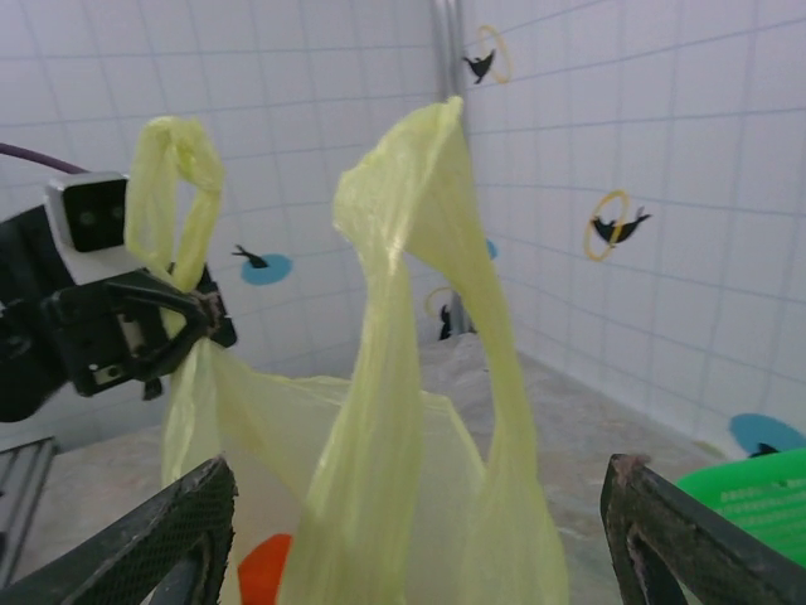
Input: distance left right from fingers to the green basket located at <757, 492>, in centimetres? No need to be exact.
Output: right by 28
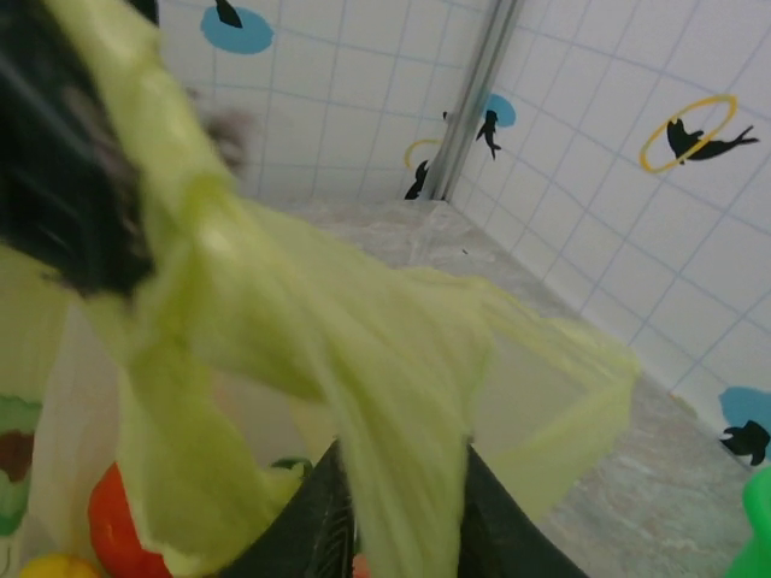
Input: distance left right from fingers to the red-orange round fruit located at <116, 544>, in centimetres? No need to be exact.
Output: left by 14
